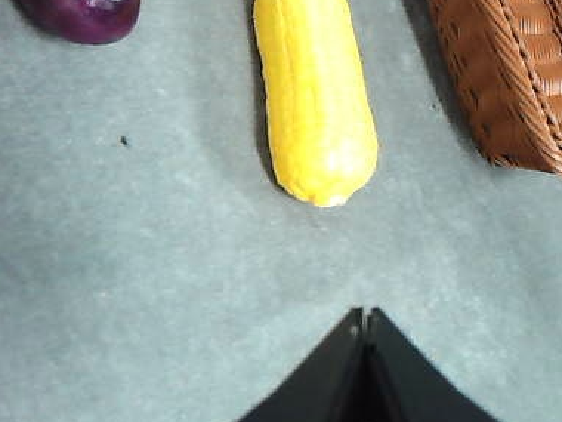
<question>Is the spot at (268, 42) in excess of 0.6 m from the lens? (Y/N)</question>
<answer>N.</answer>
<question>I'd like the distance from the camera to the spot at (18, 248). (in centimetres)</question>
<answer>22.9 cm.</answer>
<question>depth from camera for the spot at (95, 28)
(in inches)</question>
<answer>9.4 in.</answer>
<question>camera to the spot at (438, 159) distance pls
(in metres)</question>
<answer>0.367 m.</answer>
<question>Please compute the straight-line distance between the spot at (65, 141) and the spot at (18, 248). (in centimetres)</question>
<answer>4.2 cm.</answer>
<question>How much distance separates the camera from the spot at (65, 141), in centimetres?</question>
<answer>24.9 cm.</answer>
